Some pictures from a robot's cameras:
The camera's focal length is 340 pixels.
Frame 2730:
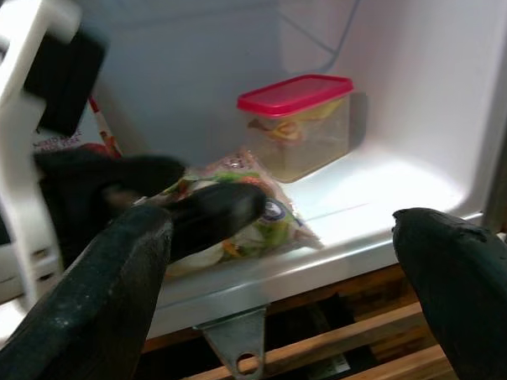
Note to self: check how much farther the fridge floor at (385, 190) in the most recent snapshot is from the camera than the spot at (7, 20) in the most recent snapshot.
The difference in camera distance, the fridge floor at (385, 190) in the most recent snapshot minus the spot at (7, 20) in the most recent snapshot, is 14.3 centimeters.
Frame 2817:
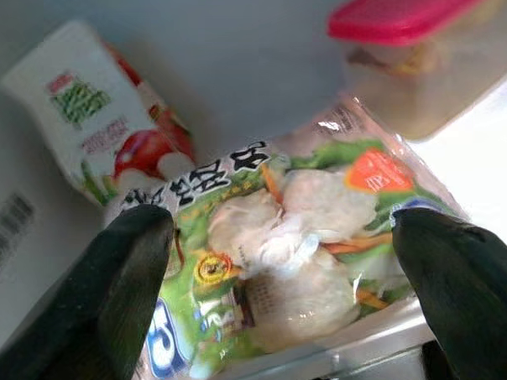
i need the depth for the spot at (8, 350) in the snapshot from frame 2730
Measured from the camera, the spot at (8, 350) in the snapshot from frame 2730 is 5.3 centimeters away.
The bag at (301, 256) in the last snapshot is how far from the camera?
The bag at (301, 256) in the last snapshot is at a depth of 13.2 centimeters.
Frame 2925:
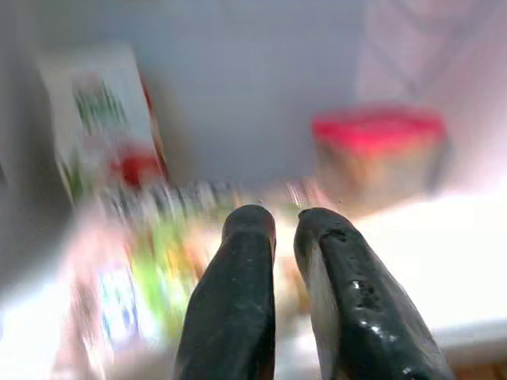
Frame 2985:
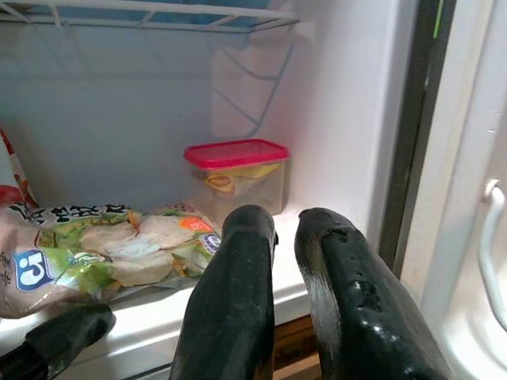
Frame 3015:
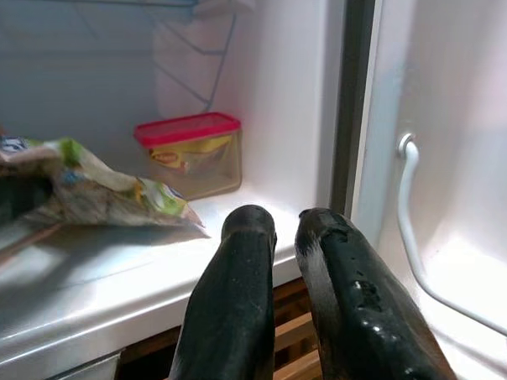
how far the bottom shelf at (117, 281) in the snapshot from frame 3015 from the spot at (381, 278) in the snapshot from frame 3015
From the bottom shelf at (117, 281) in the snapshot from frame 3015 to the spot at (381, 278) in the snapshot from frame 3015 it is 20.3 centimeters.
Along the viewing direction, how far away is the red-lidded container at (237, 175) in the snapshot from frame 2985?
From the lens, the red-lidded container at (237, 175) in the snapshot from frame 2985 is about 34.6 centimeters away.
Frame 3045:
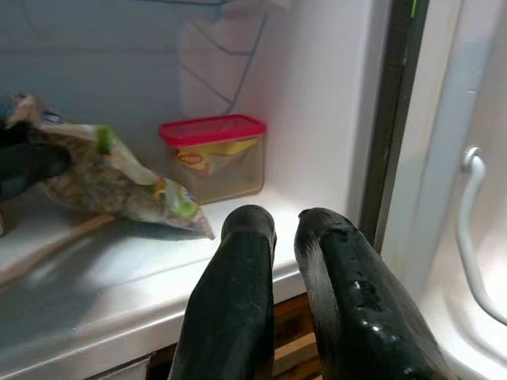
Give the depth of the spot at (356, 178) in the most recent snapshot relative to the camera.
The z-distance from the camera to the spot at (356, 178) in the most recent snapshot is 24.3 centimeters.
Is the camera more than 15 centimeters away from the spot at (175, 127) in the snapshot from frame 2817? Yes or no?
Yes.
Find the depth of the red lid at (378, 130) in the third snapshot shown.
The red lid at (378, 130) in the third snapshot shown appears at a camera distance of 28.0 centimeters.
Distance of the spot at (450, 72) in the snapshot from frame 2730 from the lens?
The spot at (450, 72) in the snapshot from frame 2730 sits 20.3 centimeters from the camera.
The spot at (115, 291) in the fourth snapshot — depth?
In camera coordinates, the spot at (115, 291) in the fourth snapshot has a depth of 22.9 centimeters.
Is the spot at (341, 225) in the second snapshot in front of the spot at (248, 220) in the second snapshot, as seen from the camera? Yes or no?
Yes.
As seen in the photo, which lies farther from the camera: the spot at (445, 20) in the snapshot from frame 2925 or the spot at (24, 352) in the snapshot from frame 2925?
Comparing the spot at (24, 352) in the snapshot from frame 2925 and the spot at (445, 20) in the snapshot from frame 2925, the more distant object is the spot at (445, 20) in the snapshot from frame 2925.
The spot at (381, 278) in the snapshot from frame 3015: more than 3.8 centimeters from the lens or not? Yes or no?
Yes.
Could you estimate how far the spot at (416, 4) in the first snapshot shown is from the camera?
Seen from the camera, the spot at (416, 4) in the first snapshot shown lies at a depth of 21.4 centimeters.
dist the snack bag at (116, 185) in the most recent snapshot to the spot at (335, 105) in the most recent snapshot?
The snack bag at (116, 185) in the most recent snapshot and the spot at (335, 105) in the most recent snapshot are 16.2 centimeters apart.
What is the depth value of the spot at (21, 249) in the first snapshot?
The spot at (21, 249) in the first snapshot is at a depth of 11.3 centimeters.
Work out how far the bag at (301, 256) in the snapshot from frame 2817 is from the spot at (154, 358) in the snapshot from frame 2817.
The Euclidean distance from the bag at (301, 256) in the snapshot from frame 2817 to the spot at (154, 358) in the snapshot from frame 2817 measures 7.0 centimeters.
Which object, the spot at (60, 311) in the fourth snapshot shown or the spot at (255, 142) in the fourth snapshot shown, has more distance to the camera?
Seen from the camera, of the spot at (60, 311) in the fourth snapshot shown and the spot at (255, 142) in the fourth snapshot shown the further one is the spot at (255, 142) in the fourth snapshot shown.
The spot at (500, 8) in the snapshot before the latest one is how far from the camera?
The spot at (500, 8) in the snapshot before the latest one lies at roughly 14.1 centimeters from the camera.
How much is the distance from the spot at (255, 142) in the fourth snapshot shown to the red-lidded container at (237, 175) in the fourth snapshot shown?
The direct distance between the spot at (255, 142) in the fourth snapshot shown and the red-lidded container at (237, 175) in the fourth snapshot shown works out to 5.2 centimeters.
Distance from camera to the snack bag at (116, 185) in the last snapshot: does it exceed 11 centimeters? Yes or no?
Yes.
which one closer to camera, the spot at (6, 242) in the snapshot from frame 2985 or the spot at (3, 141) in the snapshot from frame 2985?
Checking the spot at (6, 242) in the snapshot from frame 2985 against the spot at (3, 141) in the snapshot from frame 2985, the one with less depth is the spot at (6, 242) in the snapshot from frame 2985.
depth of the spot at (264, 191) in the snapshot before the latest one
The spot at (264, 191) in the snapshot before the latest one lies at roughly 32.7 centimeters from the camera.
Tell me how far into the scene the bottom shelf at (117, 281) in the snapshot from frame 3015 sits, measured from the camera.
The bottom shelf at (117, 281) in the snapshot from frame 3015 is at a depth of 22.6 centimeters.
